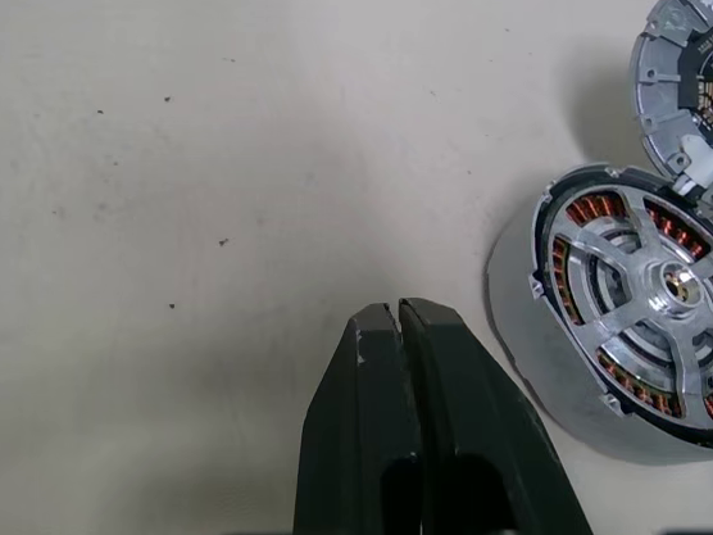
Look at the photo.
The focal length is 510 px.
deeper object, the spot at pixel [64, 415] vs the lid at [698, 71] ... the lid at [698, 71]
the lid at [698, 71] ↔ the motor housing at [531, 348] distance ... 111 mm
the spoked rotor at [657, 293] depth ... 147 mm
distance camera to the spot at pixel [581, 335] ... 133 mm
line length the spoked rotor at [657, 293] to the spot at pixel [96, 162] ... 159 mm
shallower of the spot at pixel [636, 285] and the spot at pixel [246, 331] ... the spot at pixel [246, 331]
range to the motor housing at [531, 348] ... 138 mm
